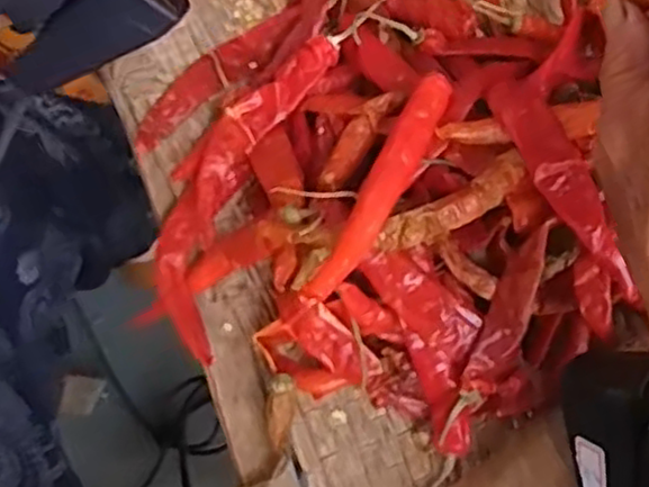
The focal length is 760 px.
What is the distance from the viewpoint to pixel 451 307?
290 mm

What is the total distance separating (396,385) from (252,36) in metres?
0.189

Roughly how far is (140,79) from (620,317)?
0.808 ft

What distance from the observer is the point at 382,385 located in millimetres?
310

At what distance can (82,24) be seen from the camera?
299 mm

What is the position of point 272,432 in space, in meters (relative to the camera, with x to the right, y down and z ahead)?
(-0.018, 0.075, 0.319)

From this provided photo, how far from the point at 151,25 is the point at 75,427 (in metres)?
0.574

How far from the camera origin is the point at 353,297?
0.301m

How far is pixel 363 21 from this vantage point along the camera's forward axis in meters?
0.338

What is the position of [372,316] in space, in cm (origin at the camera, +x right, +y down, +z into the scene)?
(2.1, 2.8, 30.3)

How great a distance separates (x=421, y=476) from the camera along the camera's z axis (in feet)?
1.012

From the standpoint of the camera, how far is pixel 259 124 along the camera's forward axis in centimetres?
34.7

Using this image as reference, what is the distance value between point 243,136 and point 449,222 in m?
0.113

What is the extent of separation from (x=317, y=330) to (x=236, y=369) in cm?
5.0

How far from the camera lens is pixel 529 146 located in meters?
0.279

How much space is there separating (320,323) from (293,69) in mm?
114

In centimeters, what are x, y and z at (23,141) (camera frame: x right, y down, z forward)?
(-14.7, -5.3, 41.6)

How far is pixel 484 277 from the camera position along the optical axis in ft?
0.951
